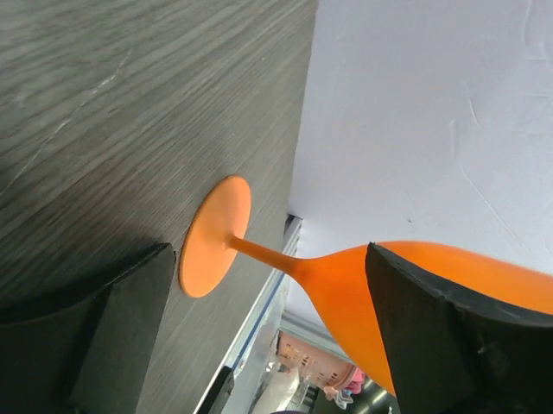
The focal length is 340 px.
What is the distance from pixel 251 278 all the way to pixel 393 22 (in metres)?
0.253

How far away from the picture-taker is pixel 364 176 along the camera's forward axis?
383 millimetres

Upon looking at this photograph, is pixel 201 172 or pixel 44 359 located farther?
pixel 201 172

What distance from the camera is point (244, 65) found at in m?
0.158

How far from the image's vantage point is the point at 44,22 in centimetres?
7.0

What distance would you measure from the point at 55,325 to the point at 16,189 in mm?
32

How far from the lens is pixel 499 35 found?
245 millimetres

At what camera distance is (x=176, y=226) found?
0.154 meters

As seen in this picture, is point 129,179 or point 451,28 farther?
point 451,28

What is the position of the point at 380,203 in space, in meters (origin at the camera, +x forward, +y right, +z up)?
(0.401, 0.129, 0.008)

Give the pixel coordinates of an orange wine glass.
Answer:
(346,285)

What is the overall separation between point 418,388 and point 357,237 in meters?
0.369

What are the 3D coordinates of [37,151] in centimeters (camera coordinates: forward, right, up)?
(7.8, -5.5, 1.4)

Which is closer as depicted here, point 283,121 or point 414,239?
point 283,121

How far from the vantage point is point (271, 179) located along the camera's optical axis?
0.270 meters

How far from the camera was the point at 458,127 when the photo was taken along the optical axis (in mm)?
303

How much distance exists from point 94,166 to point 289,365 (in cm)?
82.0

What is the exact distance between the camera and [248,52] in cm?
15.7
